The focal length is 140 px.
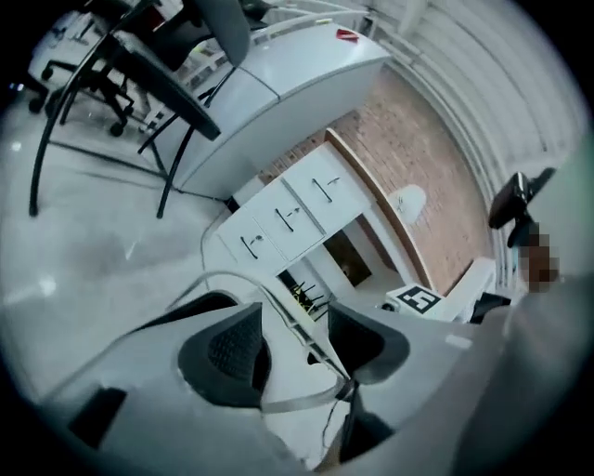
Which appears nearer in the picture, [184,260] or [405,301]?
[405,301]

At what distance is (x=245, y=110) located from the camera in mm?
465

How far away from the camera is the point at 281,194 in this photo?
0.543 meters

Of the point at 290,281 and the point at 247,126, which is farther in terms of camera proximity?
the point at 290,281

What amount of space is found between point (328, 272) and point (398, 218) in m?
0.620

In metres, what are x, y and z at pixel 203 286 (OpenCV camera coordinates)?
(-0.342, 0.191, 0.442)

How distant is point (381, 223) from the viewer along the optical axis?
0.547m

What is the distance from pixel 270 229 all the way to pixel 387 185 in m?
1.090

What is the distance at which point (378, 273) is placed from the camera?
938 mm

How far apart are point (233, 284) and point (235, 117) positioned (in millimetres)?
734

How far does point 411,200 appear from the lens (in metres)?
0.663

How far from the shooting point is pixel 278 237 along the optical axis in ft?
1.822

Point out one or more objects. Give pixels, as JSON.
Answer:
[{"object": "thin handle", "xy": [295, 324]}]

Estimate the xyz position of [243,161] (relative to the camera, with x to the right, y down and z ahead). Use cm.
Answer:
(-32.2, -44.3, 76.2)

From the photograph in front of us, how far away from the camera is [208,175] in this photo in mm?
650

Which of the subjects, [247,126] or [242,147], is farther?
[242,147]

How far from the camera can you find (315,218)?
0.537m

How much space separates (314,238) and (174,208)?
25.40 inches
